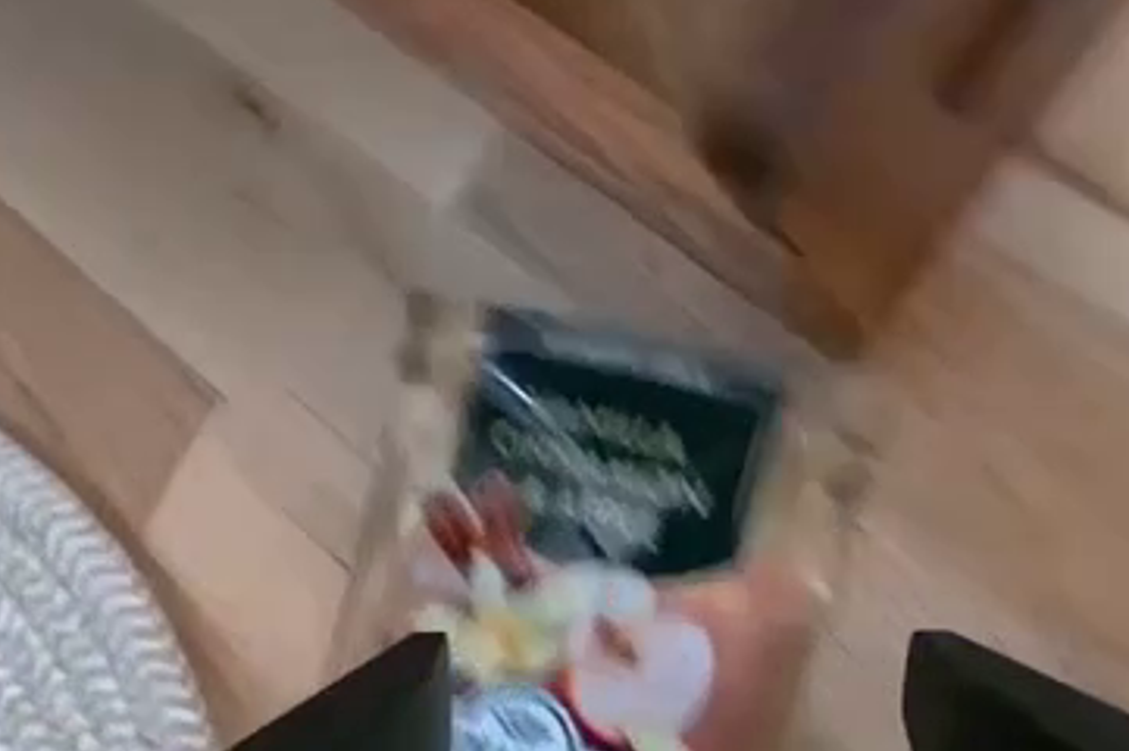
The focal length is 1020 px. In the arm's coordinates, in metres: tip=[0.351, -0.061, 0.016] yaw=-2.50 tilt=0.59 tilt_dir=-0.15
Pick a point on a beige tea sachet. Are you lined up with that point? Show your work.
Beige tea sachet: pixel (589, 636)
Spot straight below the gripper: (756, 649)
Error right in the image ≈ -0.022 m
Error up in the image ≈ 0.001 m
Image right, in the arm's axes = (cos(yaw), sin(yaw)) = (cos(-2.50), sin(-2.50)) = (-0.801, -0.598)
Image up, in the arm's axes = (-sin(yaw), cos(yaw)) = (0.598, -0.801)
Move = error right × image right + error up × image up = -0.022 × (-0.801, -0.598) + 0.001 × (0.598, -0.801) = (0.018, 0.012) m
Target = tip + move = (0.351, -0.061) + (0.018, 0.012) = (0.369, -0.049) m
Length of the move = √(0.018² + 0.012²) = 0.022 m
Lined up (within 0.02 m)? 0.022 ≥ 0.02, so no
